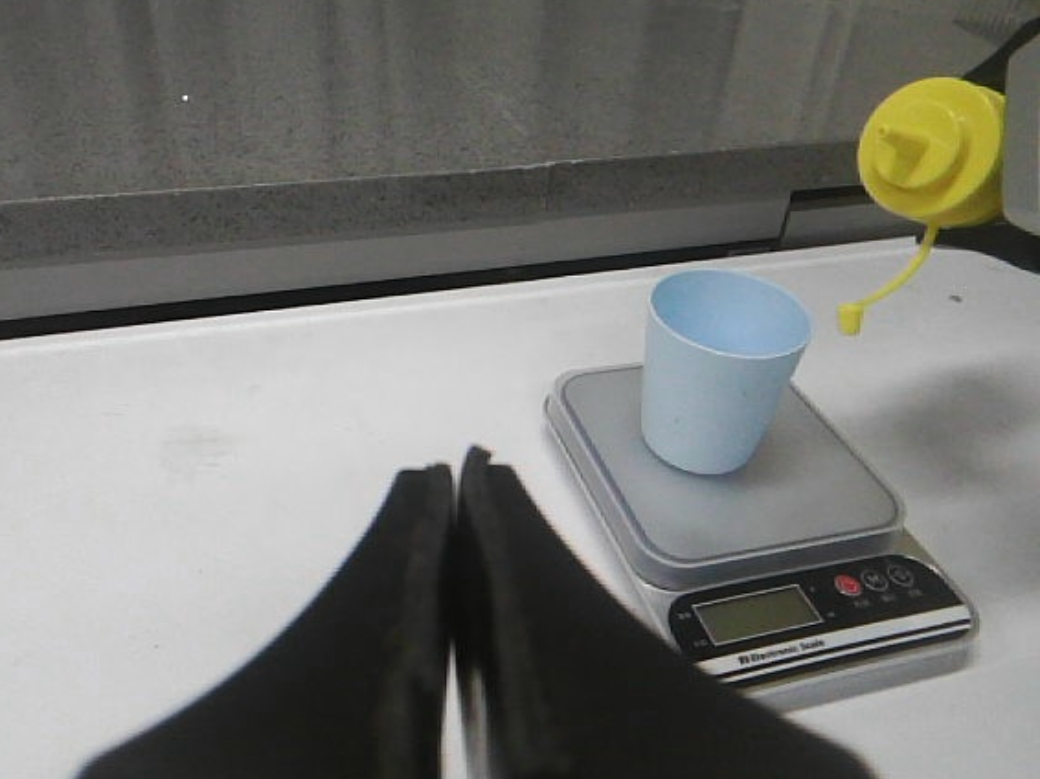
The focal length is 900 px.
Q1. Report the depth value at the cup. A rough figure will do.
A1. 456 mm

Q2. Compute the real length of the cup. A rough figure will do.
A2. 100 mm

Q3. width of the cup? A rough figure will do.
A3. 64 mm

